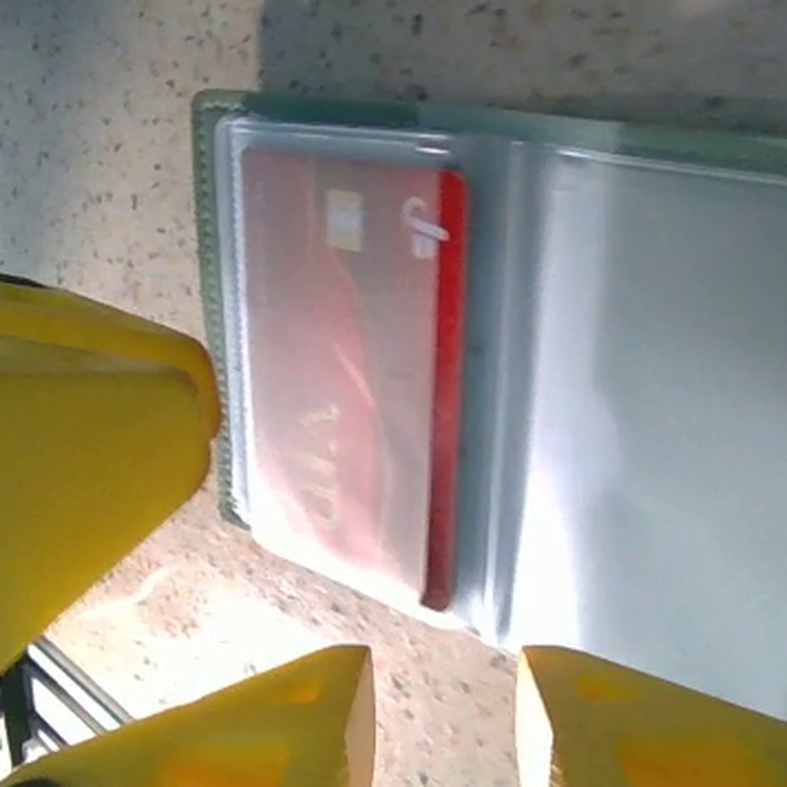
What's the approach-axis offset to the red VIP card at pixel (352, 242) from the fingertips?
0.084 metres forward.
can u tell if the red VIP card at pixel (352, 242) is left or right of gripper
From what I can see, left.
